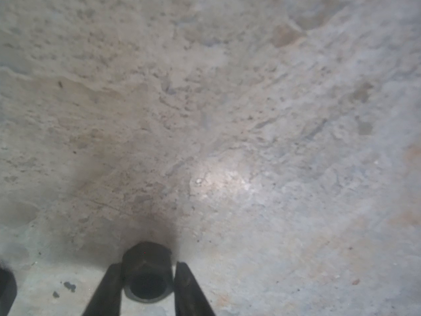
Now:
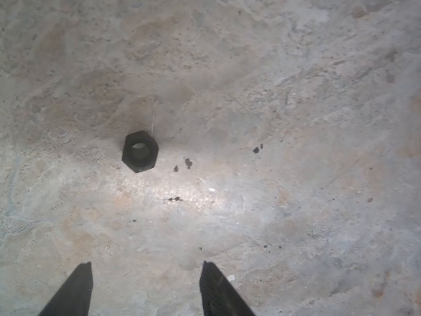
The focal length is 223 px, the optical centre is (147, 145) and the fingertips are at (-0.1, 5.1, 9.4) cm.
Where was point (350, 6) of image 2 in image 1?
[265, 29]
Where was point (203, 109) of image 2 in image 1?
[61, 225]
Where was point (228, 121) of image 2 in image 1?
[107, 232]
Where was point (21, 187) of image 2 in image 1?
out of view
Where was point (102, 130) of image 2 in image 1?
out of view
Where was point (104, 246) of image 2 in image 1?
out of view
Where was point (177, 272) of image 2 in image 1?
out of view
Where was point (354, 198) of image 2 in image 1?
[330, 284]
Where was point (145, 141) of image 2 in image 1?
out of view
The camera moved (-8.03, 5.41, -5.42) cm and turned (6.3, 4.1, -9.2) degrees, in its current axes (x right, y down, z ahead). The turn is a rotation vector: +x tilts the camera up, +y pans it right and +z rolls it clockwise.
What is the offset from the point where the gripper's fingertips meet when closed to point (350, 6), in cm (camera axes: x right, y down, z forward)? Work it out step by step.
Match in image 1: (265, 29)
Lens distortion: small
Without the rotation = (265, 29) rotated by (-6.3, -4.1, 9.2) degrees = (254, 79)
Shift in x = 254 - 350 = -96 px
Pixels from centre = 254 - 147 = 107 px
Depth = (focal length × move right - pixels from centre × move ahead) / shift = (223 × (-8.03) - 107 × (-5.42)) / (-96) = (-1790.69 - (-579.94)) / (-96) = -1210.75 / (-96) = 12.6 cm
Right of the camera ≈ 11.5 cm
Down from the camera ≈ -7.4 cm
Offset = (right, down, depth) - fingertips = (11.5, -7.4, 12.6) - (-0.1, 5.1, 9.4) = (11.6, -12.5, 3.2) cm
Is that point where the fingertips would close? no
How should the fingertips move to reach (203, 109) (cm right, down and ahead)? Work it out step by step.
Match in image 1: (61, 225)
Lens distortion: small
Without the rotation = (61, 225) rotated by (-6.3, -4.1, 9.2) degrees = (23, 239)
Shift in x = 23 - 203 = -180 px
Pixels from centre = 23 - 147 = -124 px
Depth = (focal length × move right - pixels from centre × move ahead) / shift = (223 × (-8.03) - (-124) × (-5.42)) / (-180) = (-1790.69 - 672.08) / (-180) = -2462.77 / (-180) = 13.7 cm
Right of the camera = (x - centre x) × depth / focal length = (203 - 147) × 13.7 / 223 = 3.4 cm
Down from the camera = (y - centre y) × depth / focal length = (109 - 145) × 13.7 / 223 = -2.2 cm
Offset = (right, down, depth) - fingertips = (3.4, -2.2, 13.7) - (-0.1, 5.1, 9.4) = (3.5, -7.3, 4.3) cm
Is that point where the fingertips would close? no
